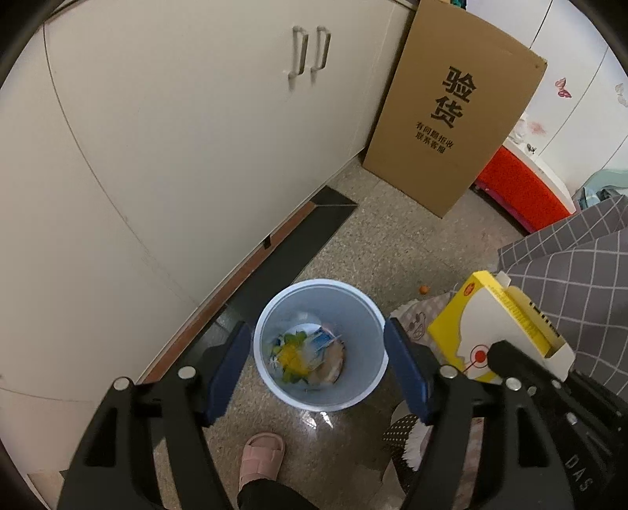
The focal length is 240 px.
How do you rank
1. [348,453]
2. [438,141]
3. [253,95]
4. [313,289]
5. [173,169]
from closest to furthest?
1. [173,169]
2. [253,95]
3. [313,289]
4. [348,453]
5. [438,141]

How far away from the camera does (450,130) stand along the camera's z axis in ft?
2.122

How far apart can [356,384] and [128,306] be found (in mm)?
454

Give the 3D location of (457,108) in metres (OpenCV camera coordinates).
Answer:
(0.466, -0.505, 0.569)

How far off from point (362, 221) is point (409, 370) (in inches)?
32.19

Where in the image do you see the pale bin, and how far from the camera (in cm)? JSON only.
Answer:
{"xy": [318, 343], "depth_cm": 59.3}

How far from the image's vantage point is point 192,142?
0.268 metres

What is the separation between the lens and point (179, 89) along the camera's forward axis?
0.192m

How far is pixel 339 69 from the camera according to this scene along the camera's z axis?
0.414 meters

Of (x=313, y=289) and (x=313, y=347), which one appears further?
(x=313, y=347)

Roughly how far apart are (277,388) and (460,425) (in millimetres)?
363

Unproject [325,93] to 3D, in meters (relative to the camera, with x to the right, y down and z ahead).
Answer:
(0.022, -0.380, 0.448)

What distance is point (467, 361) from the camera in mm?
118

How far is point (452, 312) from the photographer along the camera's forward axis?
0.138m

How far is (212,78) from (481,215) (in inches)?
49.48

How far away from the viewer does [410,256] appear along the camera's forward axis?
2.709 feet

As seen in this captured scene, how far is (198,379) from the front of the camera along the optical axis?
2.75 inches

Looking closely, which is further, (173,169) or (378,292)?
(378,292)
